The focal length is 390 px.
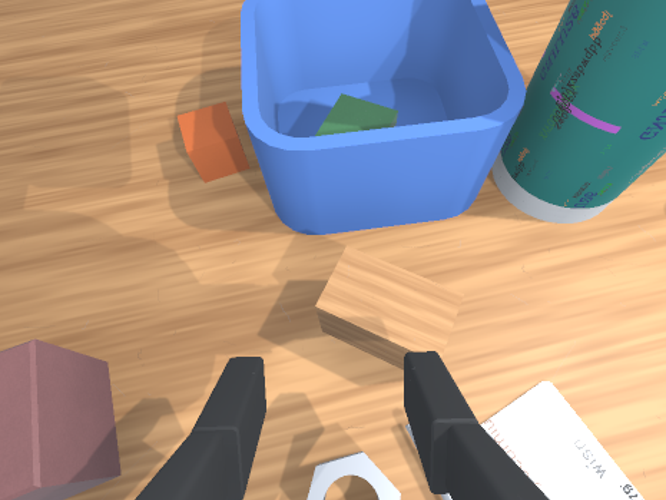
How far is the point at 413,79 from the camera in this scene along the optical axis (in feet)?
0.82

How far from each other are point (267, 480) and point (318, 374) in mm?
46

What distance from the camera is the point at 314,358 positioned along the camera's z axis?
7.09 inches

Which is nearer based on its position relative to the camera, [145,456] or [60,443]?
[60,443]

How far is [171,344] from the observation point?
0.611 feet

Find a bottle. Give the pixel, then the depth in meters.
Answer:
(607, 92), 0.136 meters

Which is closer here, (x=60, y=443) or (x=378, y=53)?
(x=60, y=443)

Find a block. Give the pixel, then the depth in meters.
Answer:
[385, 308], 0.149 meters

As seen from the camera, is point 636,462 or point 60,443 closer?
point 60,443

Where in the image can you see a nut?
(351,467)

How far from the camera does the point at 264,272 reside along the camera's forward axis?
20.0cm

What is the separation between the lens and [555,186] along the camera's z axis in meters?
0.18

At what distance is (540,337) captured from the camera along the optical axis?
0.18m

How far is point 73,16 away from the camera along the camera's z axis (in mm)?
301

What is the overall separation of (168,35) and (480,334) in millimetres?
294

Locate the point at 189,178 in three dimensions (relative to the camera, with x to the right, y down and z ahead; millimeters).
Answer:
(-84, -42, 228)

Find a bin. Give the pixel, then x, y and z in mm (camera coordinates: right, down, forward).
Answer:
(385, 59), at (33, -118, 238)

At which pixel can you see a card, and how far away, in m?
(565, 457), 0.157 m

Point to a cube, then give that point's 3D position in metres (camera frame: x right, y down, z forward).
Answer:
[39,429], at (-0.095, 0.058, 0.128)

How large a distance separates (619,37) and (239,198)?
17.9 centimetres

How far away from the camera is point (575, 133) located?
15.6cm

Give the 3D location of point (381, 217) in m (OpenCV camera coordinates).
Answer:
(0.025, -0.017, 0.198)

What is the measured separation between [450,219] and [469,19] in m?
0.10
